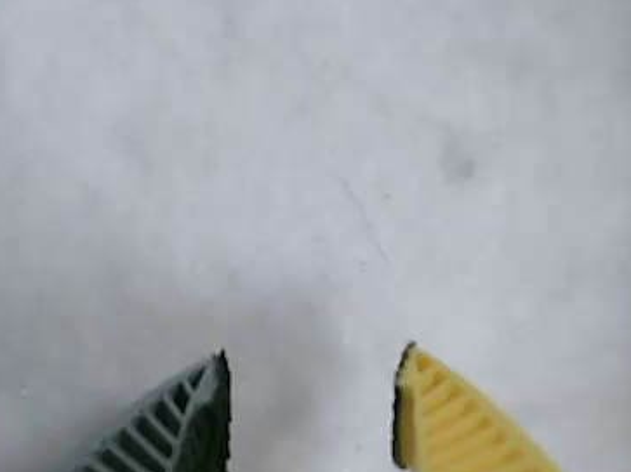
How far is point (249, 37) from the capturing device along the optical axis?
0.159 meters

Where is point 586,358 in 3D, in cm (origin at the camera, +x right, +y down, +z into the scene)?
(5.2, 2.4, 15.4)

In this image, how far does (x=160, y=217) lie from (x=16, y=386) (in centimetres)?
4.2

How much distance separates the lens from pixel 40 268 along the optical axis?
0.149 meters

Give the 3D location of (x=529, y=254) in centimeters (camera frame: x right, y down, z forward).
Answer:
(4.2, 0.4, 15.6)

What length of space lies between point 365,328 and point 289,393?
1.9cm

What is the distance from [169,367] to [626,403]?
0.088 meters

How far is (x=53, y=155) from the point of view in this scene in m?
0.153

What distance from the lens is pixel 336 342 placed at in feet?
0.494

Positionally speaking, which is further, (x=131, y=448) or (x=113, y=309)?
(x=113, y=309)

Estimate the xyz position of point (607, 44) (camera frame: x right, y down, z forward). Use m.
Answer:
(0.059, -0.039, 0.163)

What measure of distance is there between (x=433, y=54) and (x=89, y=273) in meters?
0.082

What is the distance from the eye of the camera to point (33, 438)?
145 millimetres

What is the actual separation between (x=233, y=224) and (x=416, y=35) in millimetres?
54

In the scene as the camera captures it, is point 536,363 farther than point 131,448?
Yes

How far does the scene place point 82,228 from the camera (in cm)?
15.1

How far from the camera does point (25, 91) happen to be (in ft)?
0.506

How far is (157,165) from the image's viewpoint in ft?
0.504

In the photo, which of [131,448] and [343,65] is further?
[343,65]

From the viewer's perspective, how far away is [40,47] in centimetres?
15.6

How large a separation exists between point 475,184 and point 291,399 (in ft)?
0.182
